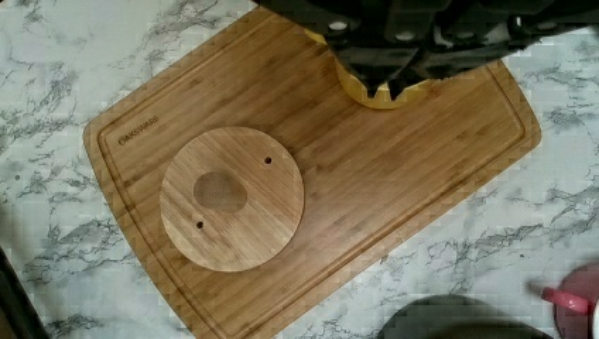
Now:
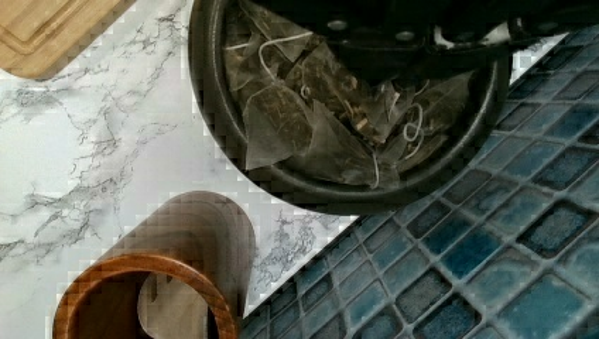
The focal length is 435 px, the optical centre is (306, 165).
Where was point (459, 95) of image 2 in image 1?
out of view
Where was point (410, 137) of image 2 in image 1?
out of view
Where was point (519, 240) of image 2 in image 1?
out of view
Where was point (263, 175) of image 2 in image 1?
out of view
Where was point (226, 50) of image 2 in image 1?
out of view
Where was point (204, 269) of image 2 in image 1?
out of view
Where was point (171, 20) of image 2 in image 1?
[333, 324]
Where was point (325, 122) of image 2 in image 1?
out of view
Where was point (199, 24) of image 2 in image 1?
out of view
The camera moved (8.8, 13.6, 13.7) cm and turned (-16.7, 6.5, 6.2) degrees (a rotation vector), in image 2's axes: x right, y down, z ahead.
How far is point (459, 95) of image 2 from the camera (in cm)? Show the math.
Same point in image 1: out of view, so can't triangulate
Depth ≈ 21.2 cm
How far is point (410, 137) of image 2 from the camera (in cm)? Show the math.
Same point in image 1: out of view, so can't triangulate
Depth ≈ 20.0 cm
